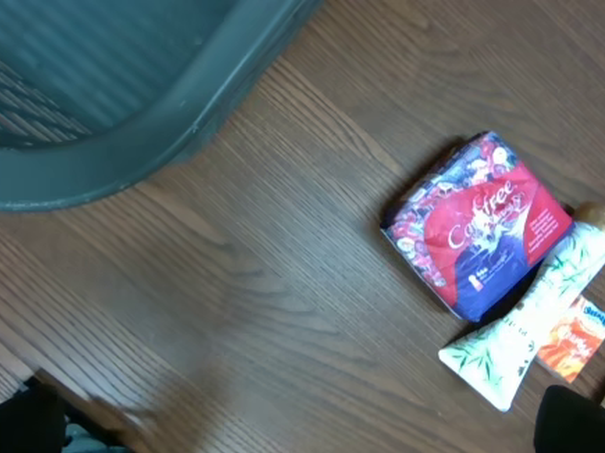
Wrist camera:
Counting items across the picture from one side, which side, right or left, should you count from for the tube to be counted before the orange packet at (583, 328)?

left

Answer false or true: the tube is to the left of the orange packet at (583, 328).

true

